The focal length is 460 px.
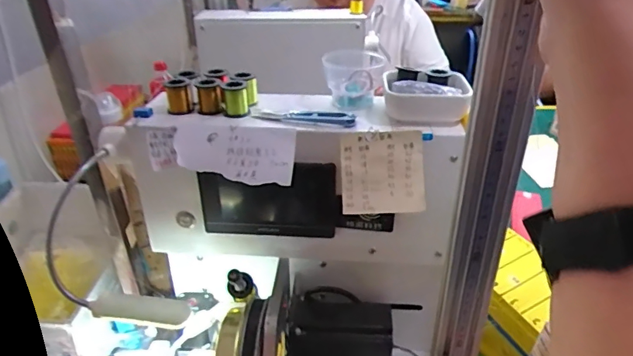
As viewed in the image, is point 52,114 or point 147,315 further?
point 52,114

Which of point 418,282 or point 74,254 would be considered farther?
point 74,254

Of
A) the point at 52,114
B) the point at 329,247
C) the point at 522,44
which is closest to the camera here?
the point at 522,44

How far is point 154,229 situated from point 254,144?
0.16 m

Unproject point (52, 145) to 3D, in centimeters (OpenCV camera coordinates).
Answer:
(-60.5, -7.4, 104.3)

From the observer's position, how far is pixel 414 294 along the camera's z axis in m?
0.57

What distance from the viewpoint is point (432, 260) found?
49.6 cm

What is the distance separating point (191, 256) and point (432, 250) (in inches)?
11.34

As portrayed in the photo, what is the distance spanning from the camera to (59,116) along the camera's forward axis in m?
0.99

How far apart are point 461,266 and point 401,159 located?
0.11 meters

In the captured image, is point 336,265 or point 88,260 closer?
point 336,265

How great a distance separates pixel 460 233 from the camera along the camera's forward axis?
1.247 ft

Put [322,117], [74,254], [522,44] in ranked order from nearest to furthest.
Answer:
1. [522,44]
2. [322,117]
3. [74,254]

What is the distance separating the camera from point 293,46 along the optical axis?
1.13 m

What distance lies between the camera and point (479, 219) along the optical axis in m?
0.36

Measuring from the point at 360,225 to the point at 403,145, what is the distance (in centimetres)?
10.0

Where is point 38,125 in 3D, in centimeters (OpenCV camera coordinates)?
(-61.3, -11.5, 100.3)

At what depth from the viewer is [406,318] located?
0.59 m

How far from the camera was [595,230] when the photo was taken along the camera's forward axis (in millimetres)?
181

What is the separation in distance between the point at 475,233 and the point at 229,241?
262 millimetres

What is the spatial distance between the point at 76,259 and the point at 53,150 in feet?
1.49

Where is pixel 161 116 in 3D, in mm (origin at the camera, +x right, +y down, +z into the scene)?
(-158, -63, 466)

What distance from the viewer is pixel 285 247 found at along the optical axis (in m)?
0.50
